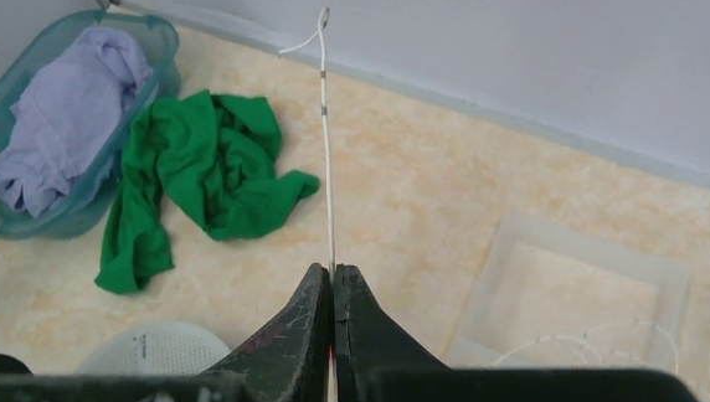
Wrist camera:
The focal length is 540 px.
> How far away from the viewer does the surface at 591,99 sit? No need to be exact. Tell me briefly.
Roughly 24 inches.
> what's the real distance the surface at 26,199 to the surface at 251,205
No need to be exact. Tell me briefly.
Just about 12 inches.
> Can you measure the surface at 405,179 to the surface at 231,303? No need to be exact. Tell me briefly.
They're about 10 inches apart.
> distance from camera to the surface at 251,205? No need to be exact. Tell me briefly.
The surface at 251,205 sits about 26 inches away.
> Along the viewing direction, how far away is the surface at 55,227? No need to be exact. Tell me briefly.
I'd say 27 inches.
> the camera and the surface at 231,303 more than 30 inches apart?
No.
> How far is the surface at 405,179 from me, looking through this camera? No need to be exact. Tell me briefly.
26 inches or so.
